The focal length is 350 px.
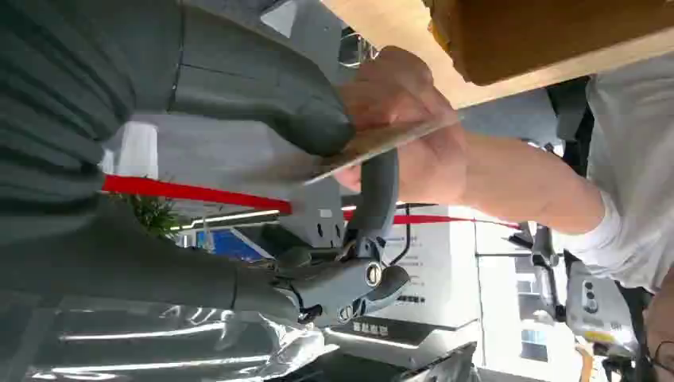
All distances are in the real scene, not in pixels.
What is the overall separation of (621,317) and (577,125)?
0.963m

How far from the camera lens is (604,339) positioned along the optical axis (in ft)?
4.554

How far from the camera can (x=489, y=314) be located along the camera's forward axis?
4536 mm

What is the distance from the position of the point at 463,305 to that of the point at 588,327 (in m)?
3.252

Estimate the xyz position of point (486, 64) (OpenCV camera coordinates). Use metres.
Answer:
(0.092, -0.080, 0.211)

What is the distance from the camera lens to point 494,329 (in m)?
4.465

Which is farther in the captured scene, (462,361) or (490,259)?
(490,259)

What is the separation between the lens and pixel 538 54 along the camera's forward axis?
0.193 meters

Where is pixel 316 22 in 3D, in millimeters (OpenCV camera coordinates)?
(-85, -694, 1392)

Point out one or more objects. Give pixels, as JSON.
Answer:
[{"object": "card", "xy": [381, 144]}]

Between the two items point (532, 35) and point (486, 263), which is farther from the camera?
point (486, 263)

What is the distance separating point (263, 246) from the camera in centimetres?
119.5

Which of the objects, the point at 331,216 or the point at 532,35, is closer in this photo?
the point at 532,35

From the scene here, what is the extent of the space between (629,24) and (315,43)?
1.346 meters

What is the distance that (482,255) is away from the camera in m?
4.845

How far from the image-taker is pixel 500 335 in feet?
14.526

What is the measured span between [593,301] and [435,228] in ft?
10.666

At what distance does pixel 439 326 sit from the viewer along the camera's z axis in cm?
438.2
